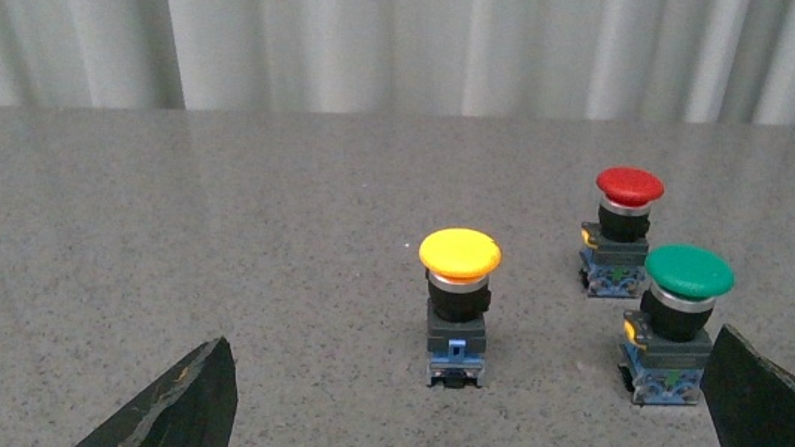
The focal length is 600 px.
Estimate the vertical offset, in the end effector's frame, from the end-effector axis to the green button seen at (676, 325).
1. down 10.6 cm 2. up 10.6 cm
1. down 10.6 cm
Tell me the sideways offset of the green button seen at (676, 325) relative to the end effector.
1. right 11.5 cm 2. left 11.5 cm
1. right 11.5 cm
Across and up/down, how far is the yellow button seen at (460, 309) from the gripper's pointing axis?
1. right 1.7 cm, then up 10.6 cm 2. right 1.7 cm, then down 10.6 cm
2. right 1.7 cm, then down 10.6 cm
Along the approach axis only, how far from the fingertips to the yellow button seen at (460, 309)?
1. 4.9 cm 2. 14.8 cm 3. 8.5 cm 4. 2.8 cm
2. 14.8 cm
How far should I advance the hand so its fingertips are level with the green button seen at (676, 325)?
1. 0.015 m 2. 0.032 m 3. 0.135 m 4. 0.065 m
3. 0.135 m
